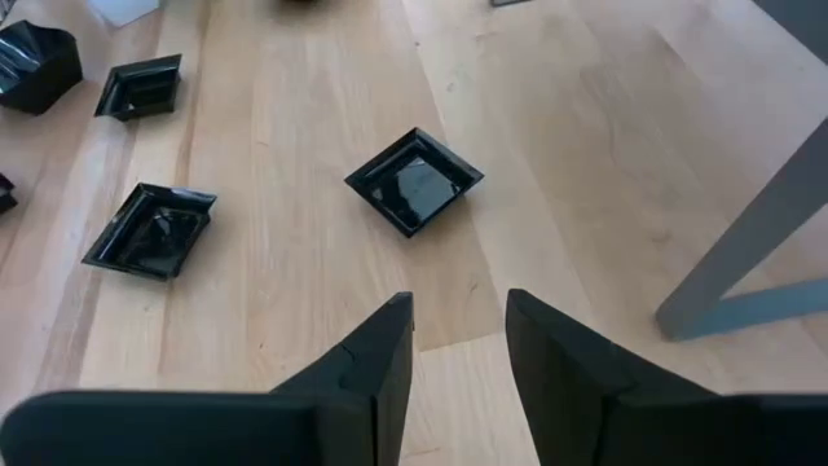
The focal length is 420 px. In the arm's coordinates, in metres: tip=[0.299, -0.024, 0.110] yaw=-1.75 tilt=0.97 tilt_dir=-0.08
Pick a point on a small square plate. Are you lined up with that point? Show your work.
Small square plate: pixel (415, 179)
Spot straight below the gripper: (469, 406)
Offset right in the image ≈ -0.025 m
Offset up in the image ≈ 0.139 m
Image right, in the arm's axes = (cos(yaw), sin(yaw)) = (cos(-1.75), sin(-1.75)) = (-0.178, -0.984)
Image up, in the arm's axes = (-sin(yaw), cos(yaw)) = (0.984, -0.178)
Move = offset right × image right + offset up × image up = -0.025 × (-0.178, -0.984) + 0.139 × (0.984, -0.178) = (0.141, 0.000) m
New position = tip + move = (0.299, -0.024) + (0.141, 0.000) = (0.440, -0.024) m
Distance to move = √(0.141² + 0.000²) = 0.141 m
Lined up (within 0.02 m)? 0.141 ≥ 0.02, so no
